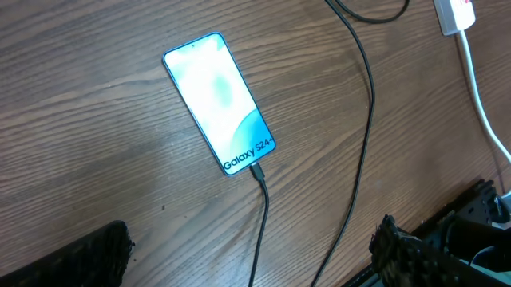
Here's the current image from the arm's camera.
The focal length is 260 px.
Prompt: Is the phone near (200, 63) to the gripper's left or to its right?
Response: left

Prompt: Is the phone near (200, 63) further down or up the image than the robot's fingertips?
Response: up

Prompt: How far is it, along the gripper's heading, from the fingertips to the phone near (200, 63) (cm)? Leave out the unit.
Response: 23.3

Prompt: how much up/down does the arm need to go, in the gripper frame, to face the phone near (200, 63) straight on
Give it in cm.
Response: up: 2.5

